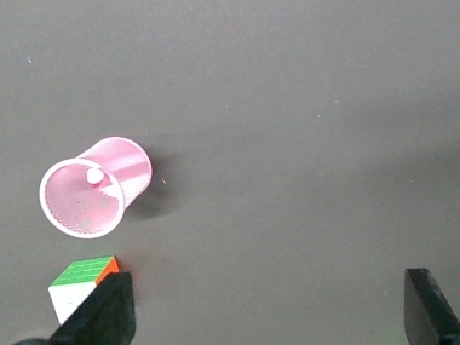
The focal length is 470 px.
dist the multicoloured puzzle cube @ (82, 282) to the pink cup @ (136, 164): 16.0cm
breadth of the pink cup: 8.3cm
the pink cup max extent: 12.5cm
